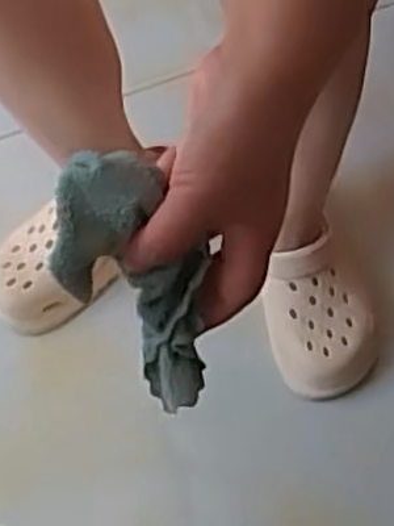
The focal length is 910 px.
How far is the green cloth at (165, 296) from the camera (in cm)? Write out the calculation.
Opposite edges: (55, 189), (204, 369)
Real span ≈ 11.3 cm
Span in pixels = √((204 - 55)² + (369 - 189)²) = 234 px
Distance = focal length · real span / span in pixels = 910 · 11.3 / 234 = 43.9 cm
